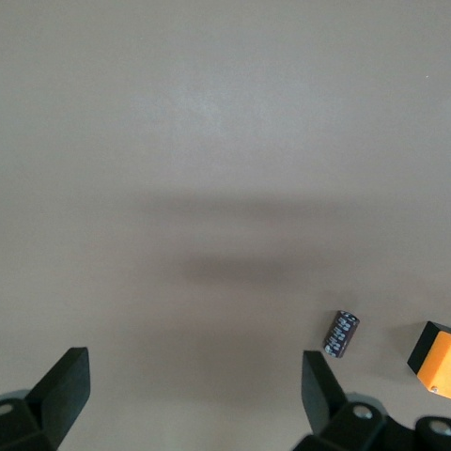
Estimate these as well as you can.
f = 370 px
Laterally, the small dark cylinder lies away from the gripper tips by 184 millimeters right.
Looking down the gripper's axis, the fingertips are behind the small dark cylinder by 331 millimeters.
